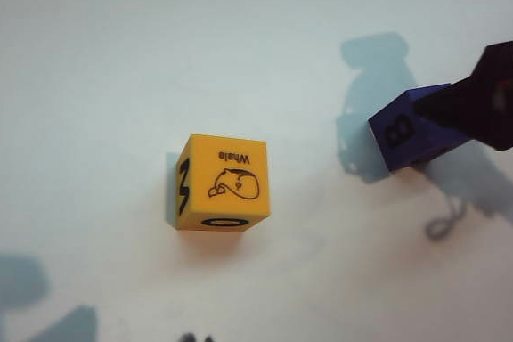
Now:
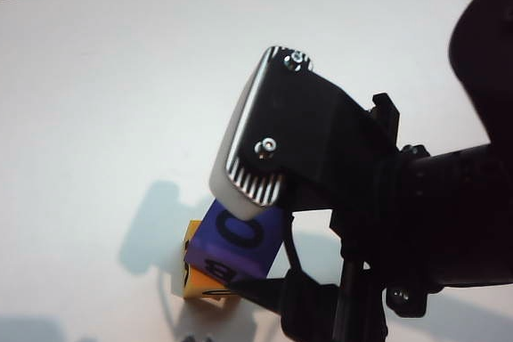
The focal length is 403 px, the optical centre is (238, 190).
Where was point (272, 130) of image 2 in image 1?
moved
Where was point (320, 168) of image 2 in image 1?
moved
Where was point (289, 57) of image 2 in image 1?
moved
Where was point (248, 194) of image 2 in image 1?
moved
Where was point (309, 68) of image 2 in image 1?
moved
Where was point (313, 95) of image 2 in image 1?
moved
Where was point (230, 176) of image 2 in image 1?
moved
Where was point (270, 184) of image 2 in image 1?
moved
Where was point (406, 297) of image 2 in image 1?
moved
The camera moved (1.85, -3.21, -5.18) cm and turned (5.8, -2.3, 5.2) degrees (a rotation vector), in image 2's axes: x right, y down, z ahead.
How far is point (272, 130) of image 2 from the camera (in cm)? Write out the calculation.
Match in image 1: it moved, so can't triangulate
Depth by eye ≈ 15.3 cm
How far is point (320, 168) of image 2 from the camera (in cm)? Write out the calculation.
Match in image 1: it moved, so can't triangulate
Depth by eye ≈ 15.7 cm
